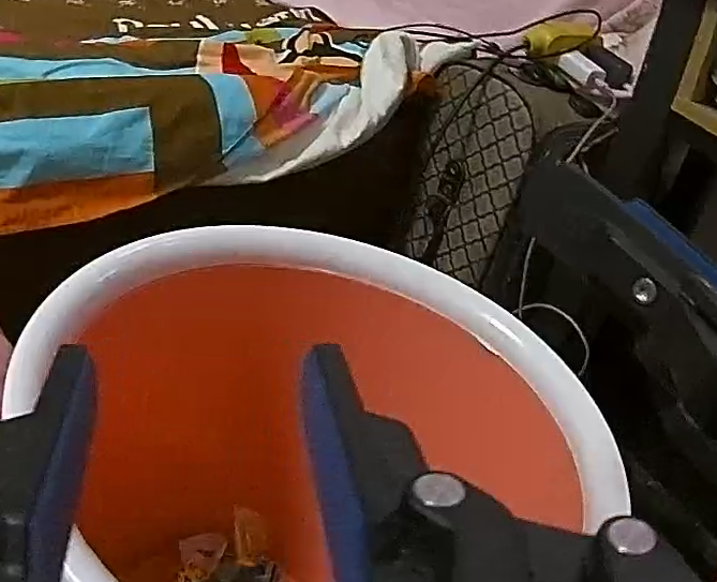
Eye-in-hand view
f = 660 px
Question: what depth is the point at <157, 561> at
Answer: 17.5in.

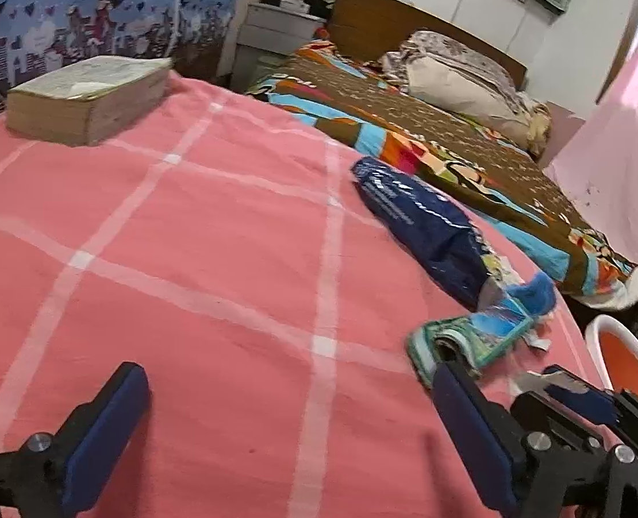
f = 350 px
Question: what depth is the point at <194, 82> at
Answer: 11.4in.

